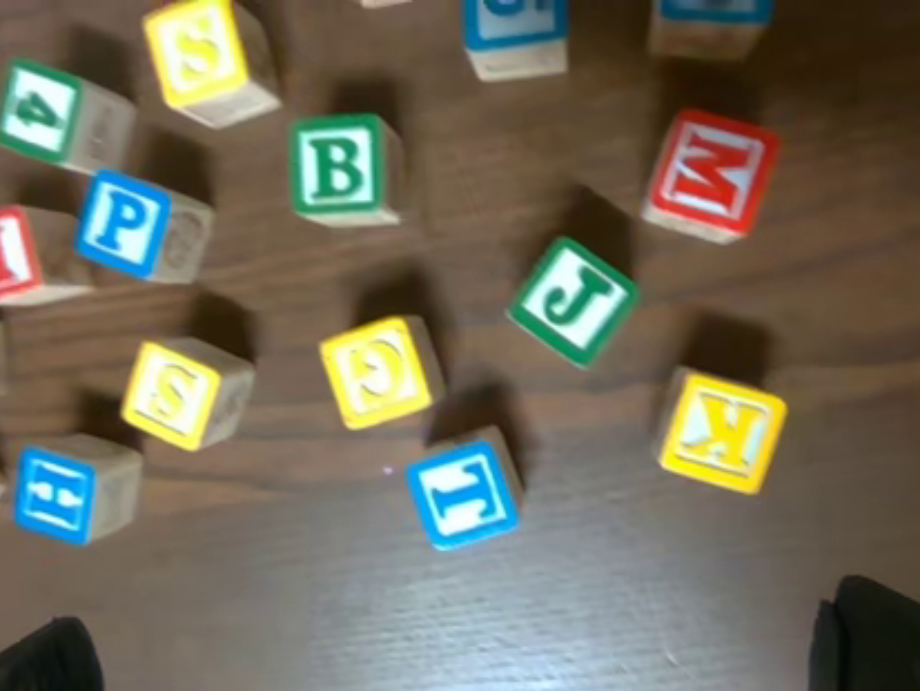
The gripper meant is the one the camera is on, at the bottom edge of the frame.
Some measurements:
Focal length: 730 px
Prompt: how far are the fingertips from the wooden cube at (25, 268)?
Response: Distance is 229 mm.

